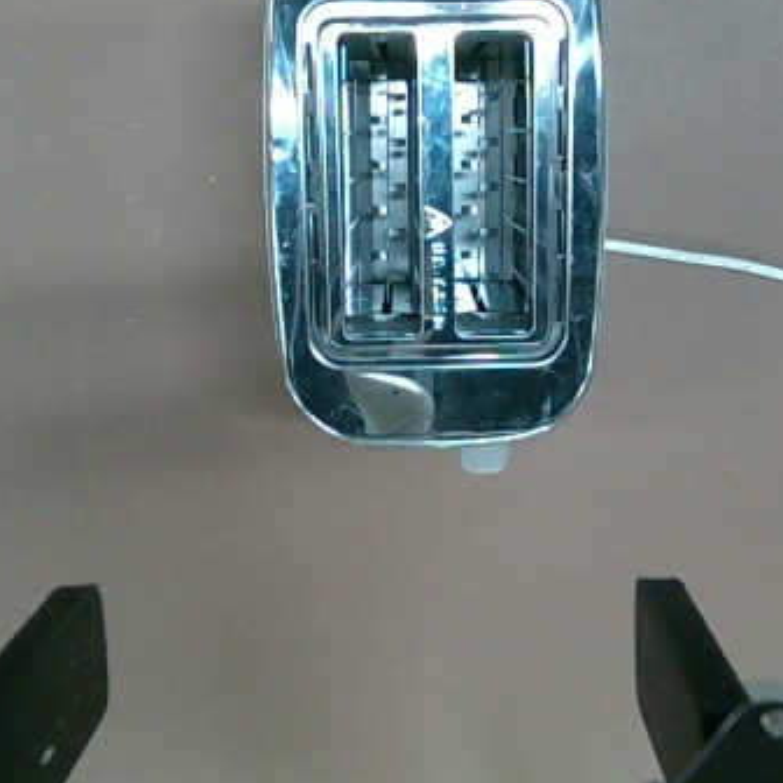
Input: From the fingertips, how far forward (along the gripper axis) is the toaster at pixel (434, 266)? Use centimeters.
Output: Approx. 26.0 cm.
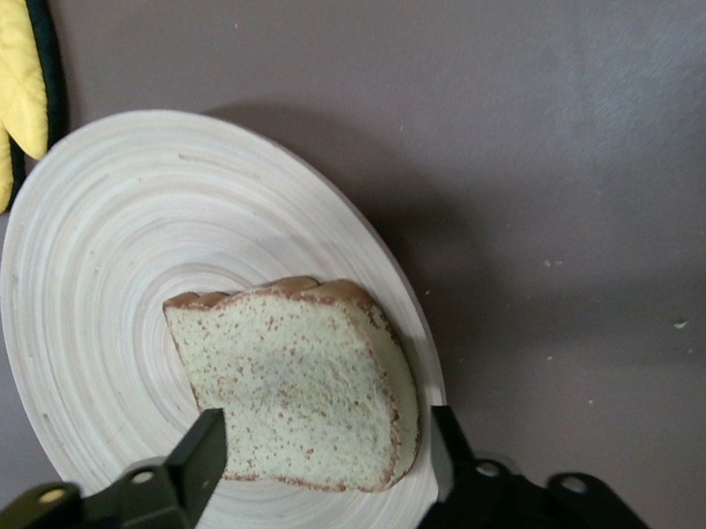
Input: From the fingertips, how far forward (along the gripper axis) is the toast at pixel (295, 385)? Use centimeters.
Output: Approx. 5.0 cm.
